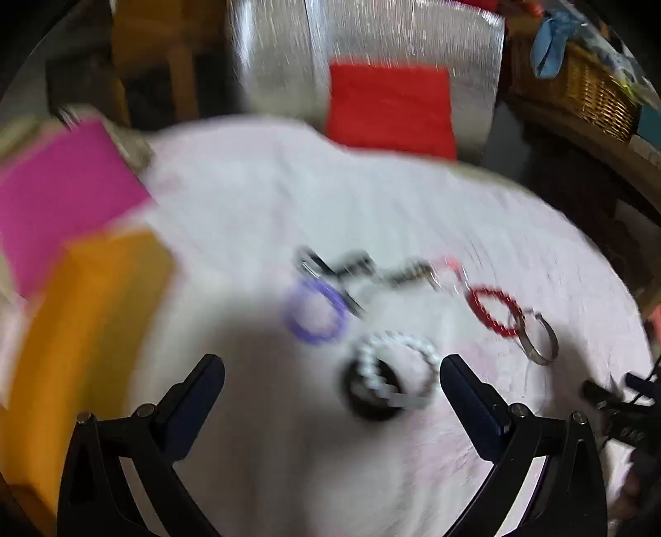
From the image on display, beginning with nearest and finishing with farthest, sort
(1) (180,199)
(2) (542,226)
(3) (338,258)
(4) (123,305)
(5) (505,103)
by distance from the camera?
(4) (123,305) → (3) (338,258) → (2) (542,226) → (1) (180,199) → (5) (505,103)

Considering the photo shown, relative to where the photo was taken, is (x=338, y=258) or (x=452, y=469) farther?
(x=338, y=258)

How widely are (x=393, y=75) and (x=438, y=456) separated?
0.934m

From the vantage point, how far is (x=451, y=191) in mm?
388

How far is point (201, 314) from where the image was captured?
215 mm

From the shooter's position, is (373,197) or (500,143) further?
(500,143)

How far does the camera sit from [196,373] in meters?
0.085

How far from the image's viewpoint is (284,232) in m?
0.296

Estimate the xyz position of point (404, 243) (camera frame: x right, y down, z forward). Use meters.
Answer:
(0.084, -0.045, 0.278)

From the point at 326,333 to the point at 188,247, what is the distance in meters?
0.216

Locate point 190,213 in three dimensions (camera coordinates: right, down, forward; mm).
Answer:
(-226, -115, 356)

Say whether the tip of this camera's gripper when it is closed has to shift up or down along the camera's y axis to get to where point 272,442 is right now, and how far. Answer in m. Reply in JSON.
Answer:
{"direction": "down", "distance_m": 0.068}

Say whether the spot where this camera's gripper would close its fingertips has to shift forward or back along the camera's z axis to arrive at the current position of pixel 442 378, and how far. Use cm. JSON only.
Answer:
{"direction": "back", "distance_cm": 2.9}

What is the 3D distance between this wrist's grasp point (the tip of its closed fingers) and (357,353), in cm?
6.1

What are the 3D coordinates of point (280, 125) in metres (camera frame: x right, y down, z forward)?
(-0.123, -0.393, 0.534)

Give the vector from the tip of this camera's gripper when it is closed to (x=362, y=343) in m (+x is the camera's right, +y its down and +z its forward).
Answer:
(0.025, 0.011, 0.061)

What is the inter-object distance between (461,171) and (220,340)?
2.102 ft

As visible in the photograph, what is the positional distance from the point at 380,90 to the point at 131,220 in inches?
30.18

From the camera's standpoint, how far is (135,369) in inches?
6.25

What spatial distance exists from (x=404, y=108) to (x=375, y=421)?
0.797m

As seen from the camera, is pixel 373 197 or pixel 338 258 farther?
pixel 373 197

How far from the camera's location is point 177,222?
333mm

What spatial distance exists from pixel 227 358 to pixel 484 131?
1.059 metres

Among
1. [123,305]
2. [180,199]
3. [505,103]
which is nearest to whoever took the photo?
[123,305]

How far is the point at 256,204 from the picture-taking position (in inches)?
14.21

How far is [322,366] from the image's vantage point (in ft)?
0.587

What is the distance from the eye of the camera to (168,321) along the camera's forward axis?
0.208 meters
